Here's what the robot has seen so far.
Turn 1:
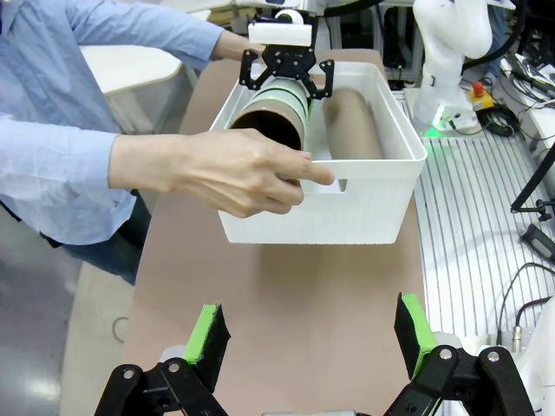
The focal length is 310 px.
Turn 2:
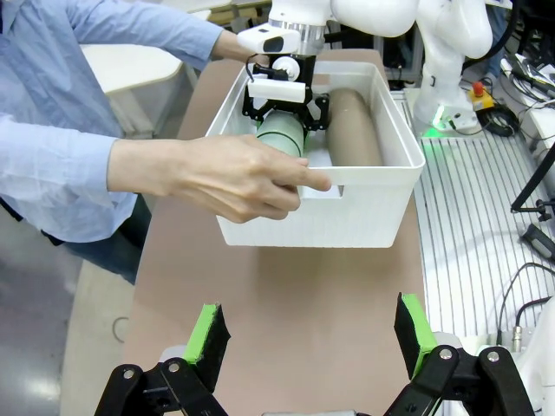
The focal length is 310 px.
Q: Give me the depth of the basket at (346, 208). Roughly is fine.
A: Around 36 centimeters
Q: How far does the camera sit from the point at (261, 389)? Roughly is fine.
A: Around 50 centimeters
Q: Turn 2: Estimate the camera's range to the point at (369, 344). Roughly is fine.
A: Around 51 centimeters
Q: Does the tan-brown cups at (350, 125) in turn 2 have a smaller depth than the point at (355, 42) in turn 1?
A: Yes
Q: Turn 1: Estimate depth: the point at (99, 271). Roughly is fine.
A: Around 174 centimeters
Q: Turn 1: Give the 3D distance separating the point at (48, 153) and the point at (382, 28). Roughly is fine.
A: Around 190 centimeters
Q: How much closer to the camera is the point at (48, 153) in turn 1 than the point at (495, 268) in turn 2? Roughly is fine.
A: 38 centimeters
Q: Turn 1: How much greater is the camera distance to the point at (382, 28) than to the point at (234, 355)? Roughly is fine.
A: Around 106 centimeters
